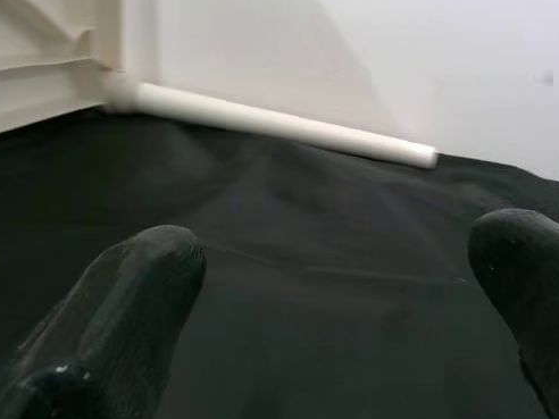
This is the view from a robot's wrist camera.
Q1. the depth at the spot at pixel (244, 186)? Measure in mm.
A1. 390

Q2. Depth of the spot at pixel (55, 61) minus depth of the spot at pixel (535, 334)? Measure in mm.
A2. 386

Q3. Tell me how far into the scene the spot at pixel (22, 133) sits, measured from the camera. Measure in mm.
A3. 464

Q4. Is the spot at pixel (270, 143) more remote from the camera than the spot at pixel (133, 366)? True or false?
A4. True.

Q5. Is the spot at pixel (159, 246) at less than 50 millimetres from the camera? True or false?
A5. False.

